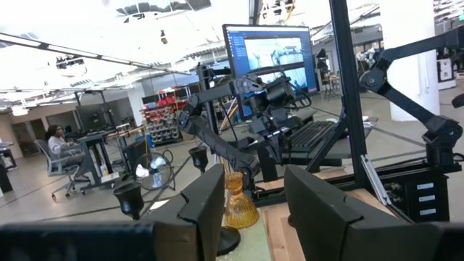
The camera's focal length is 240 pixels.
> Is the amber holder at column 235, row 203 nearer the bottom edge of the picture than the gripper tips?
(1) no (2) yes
2
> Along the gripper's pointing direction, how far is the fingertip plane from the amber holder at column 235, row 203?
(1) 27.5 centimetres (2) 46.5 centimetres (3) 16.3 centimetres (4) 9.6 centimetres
1
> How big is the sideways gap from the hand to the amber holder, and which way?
0.8 centimetres left
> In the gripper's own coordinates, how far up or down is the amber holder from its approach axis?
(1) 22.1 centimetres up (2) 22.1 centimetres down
2
